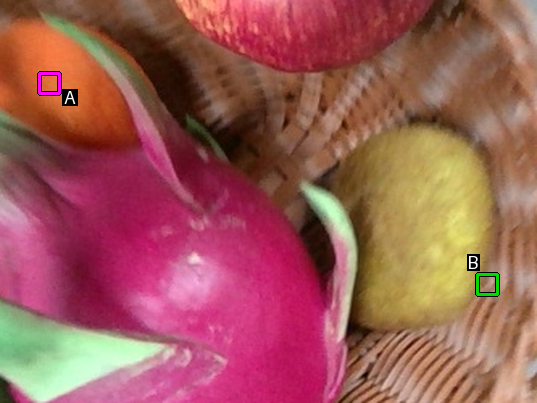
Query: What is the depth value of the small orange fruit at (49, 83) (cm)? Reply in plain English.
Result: Approximately 20.6 cm.
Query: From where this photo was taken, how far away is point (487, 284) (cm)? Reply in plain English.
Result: It's about 21.0 cm away.
